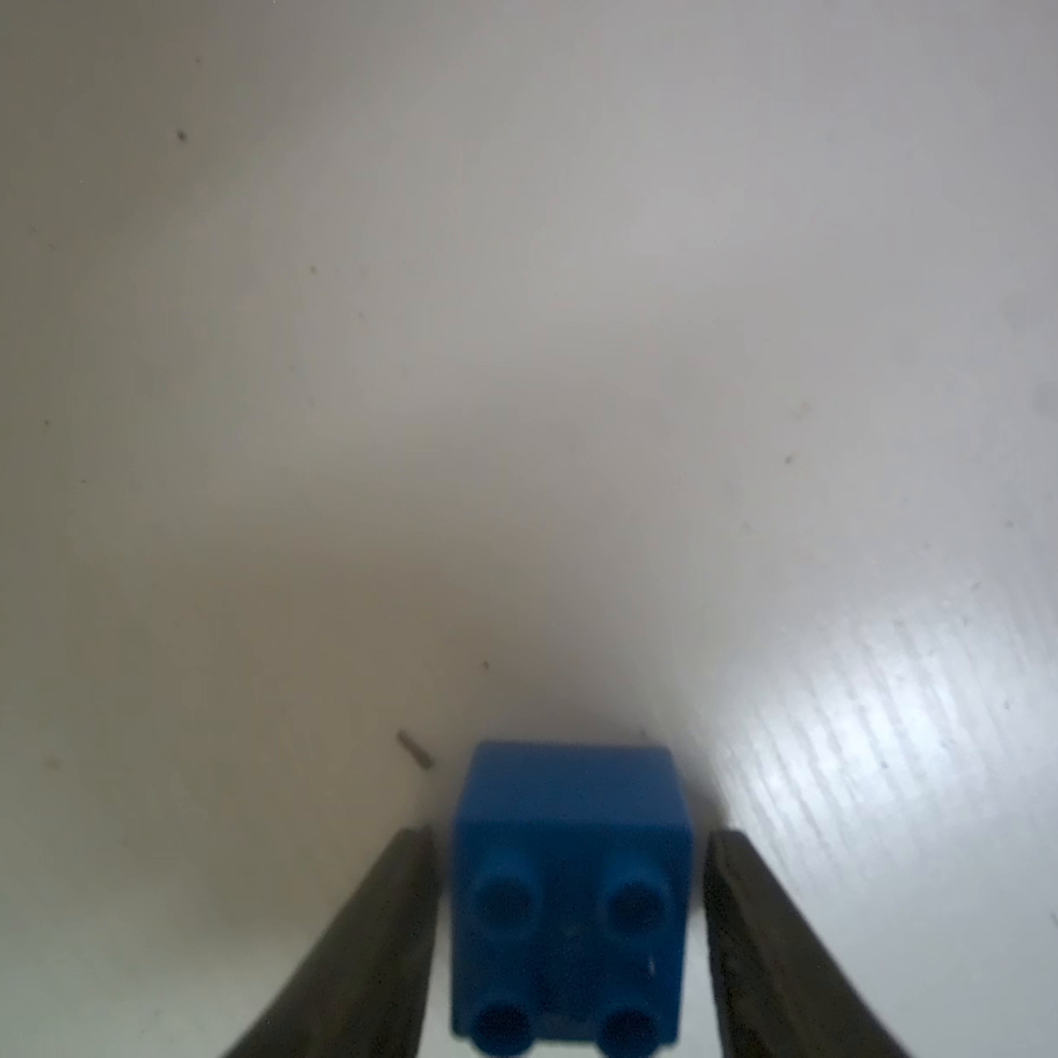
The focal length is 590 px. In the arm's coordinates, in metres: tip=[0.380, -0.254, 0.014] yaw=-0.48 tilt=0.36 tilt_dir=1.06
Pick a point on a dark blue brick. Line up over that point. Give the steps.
Dark blue brick: at (571, 897)
Going straight down, the gripper lands at: (571, 861)
Error right in the picture: about 0.000 m
Error up in the picture: about 0.008 m, ignoring height (the point only appears below the landing spot because of the viewpoint)
Picture right, in the arm's axes = (cos(yaw), sin(yaw)) = (cos(-0.48), sin(-0.48)) = (0.887, -0.462)
Picture up, in the arm's axes = (-sin(yaw), cos(yaw)) = (0.462, 0.887)
Move = error right * picture right + error up * picture up = 0.000 * (0.887, -0.462) + 0.008 * (0.462, 0.887) = (0.004, 0.007) m
Goal = tip + move = (0.380, -0.254) + (0.004, 0.007) = (0.384, -0.247) m
Distance to move = sqrt(0.004^2 + 0.007^2) = 0.008 m
Already lined up (within 0.02 m)? 0.008 < 0.02, so yes
